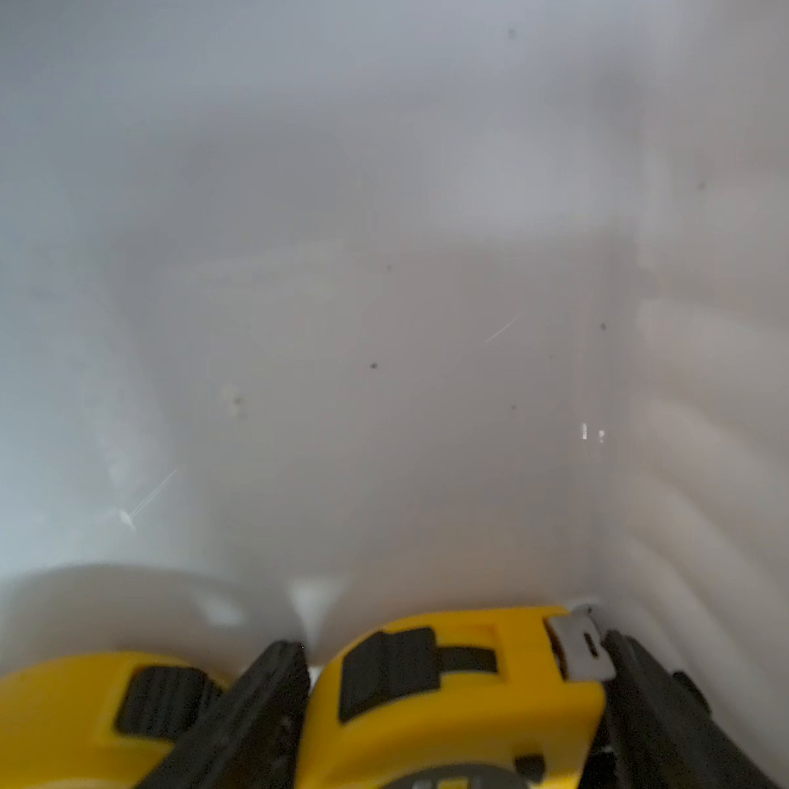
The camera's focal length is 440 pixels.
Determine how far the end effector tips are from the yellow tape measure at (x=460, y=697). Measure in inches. 0.9in
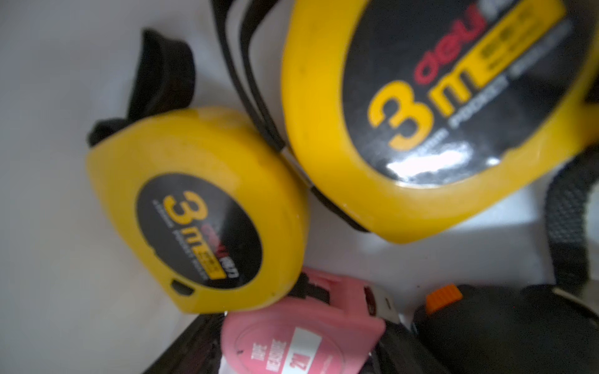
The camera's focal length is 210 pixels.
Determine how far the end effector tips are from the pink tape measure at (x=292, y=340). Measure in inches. 1.0in
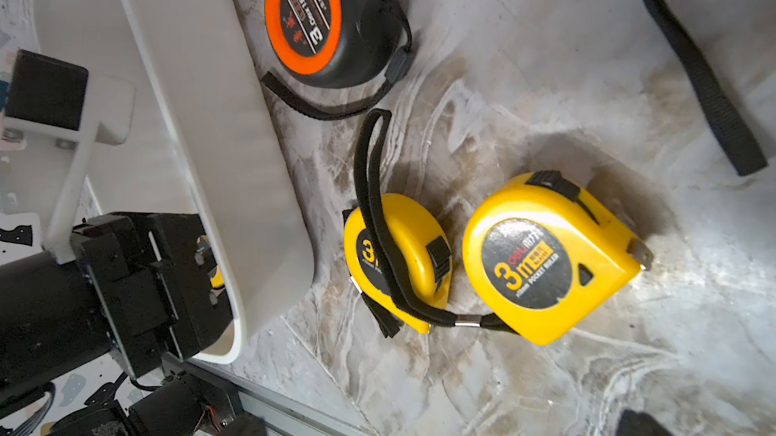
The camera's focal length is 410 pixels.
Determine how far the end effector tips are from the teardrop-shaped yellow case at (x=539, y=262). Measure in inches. 2.7in
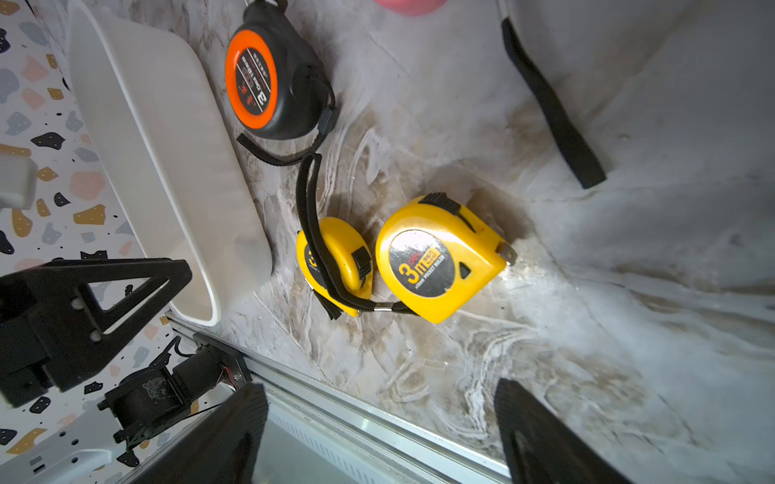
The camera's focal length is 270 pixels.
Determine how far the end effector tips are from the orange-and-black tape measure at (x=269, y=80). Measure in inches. 5.8in
